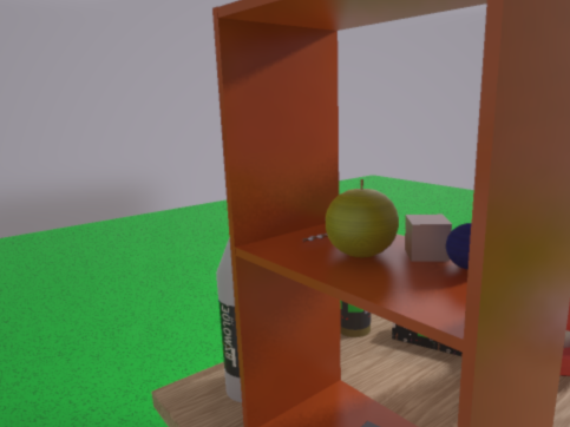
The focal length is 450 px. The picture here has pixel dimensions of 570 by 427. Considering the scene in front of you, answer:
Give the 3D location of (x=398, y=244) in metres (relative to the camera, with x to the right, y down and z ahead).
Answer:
(0.126, 0.035, 0.496)

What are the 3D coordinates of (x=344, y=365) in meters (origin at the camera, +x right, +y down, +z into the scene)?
(0.096, 0.245, 0.723)

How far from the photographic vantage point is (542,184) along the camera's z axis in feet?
1.019

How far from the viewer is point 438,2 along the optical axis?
0.399m

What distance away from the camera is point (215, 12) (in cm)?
45.7

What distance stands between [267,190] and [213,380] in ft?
1.137

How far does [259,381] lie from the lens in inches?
22.37

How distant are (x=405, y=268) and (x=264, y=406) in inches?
11.29

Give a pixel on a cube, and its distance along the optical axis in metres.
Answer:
(426, 237), 0.436 metres

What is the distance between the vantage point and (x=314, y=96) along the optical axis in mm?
548

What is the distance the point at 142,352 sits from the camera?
2.103m

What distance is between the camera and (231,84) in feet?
1.564

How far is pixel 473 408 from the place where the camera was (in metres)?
0.302
